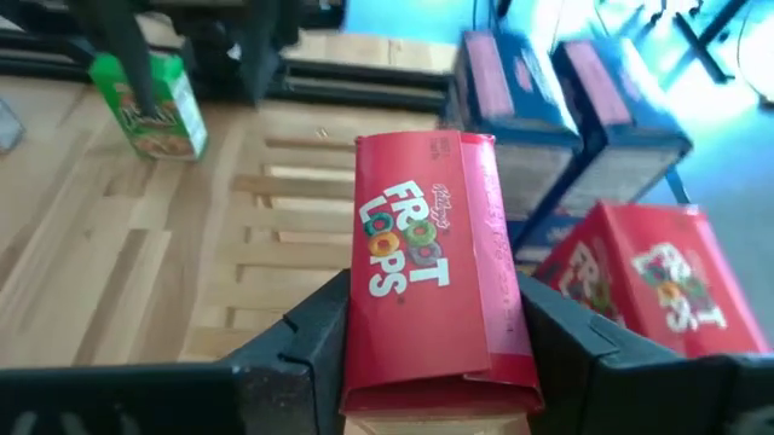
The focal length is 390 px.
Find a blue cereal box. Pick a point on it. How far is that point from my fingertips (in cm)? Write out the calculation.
Where the fingertips would meet: pixel (432, 283), depth: about 10.9 cm
Blue cereal box: pixel (506, 97), depth: about 15.9 cm
Forward = object depth - fingertip depth = 15.9 - 10.9 = 5.0 cm
Right of the fingertips: about 3.5 cm
Down from the fingertips: about -6.7 cm
Total distance = sqrt(forward^2 + right^2 + down^2) = sqrt(5.0^2 + 3.5^2 + (-6.7)^2) = 9.1 cm
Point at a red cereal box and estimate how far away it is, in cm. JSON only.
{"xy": [439, 351], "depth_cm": 7.6}
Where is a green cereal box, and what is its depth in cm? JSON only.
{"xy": [167, 137], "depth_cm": 44.4}
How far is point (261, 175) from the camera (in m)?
0.276
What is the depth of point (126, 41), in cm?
19.2
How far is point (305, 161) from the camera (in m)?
0.288
